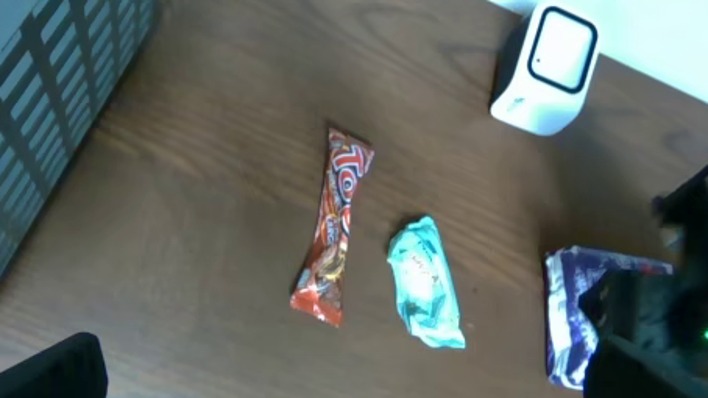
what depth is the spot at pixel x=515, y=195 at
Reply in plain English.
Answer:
I'd estimate 55.9 cm.
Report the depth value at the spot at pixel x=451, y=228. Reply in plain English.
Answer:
I'd say 52.4 cm.
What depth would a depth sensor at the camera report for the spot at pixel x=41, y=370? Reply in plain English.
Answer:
Its depth is about 8.0 cm.
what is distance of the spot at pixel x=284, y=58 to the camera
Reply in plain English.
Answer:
About 52.1 cm.
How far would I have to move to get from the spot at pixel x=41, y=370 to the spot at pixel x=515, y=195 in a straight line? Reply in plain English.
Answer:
Around 53.1 cm.
